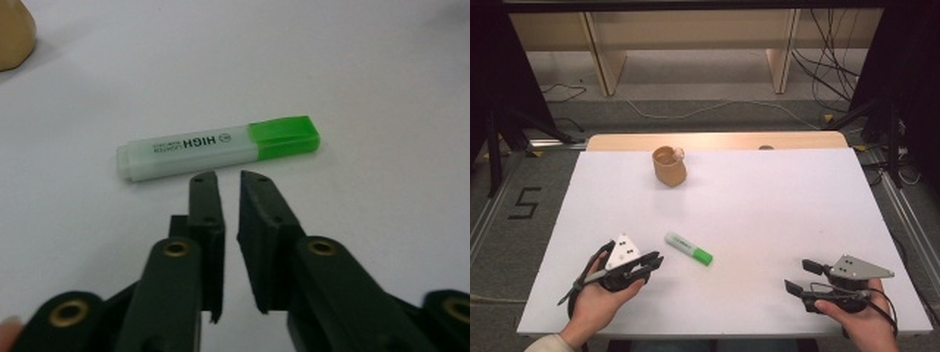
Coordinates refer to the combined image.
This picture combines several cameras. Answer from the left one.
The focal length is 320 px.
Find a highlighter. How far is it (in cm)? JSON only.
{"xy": [219, 147], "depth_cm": 19.7}
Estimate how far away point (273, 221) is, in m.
0.078
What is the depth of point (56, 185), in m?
0.203
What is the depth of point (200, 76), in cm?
27.3
